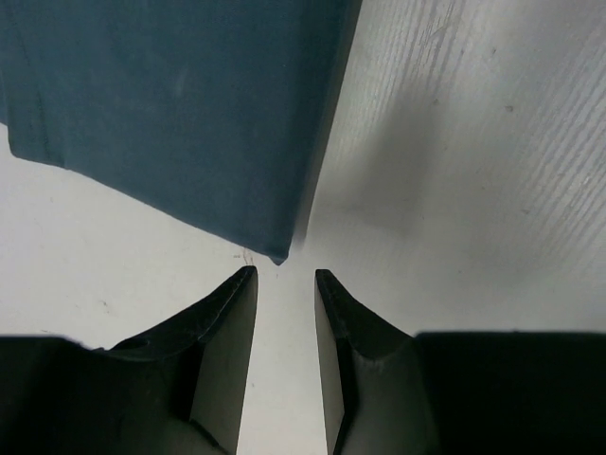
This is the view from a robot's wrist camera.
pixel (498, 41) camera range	122mm.
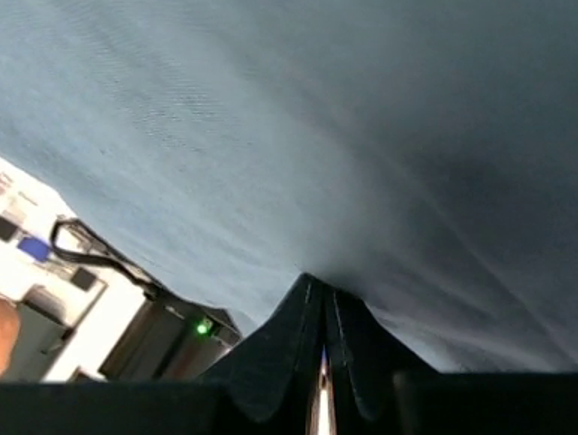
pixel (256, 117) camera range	101mm.
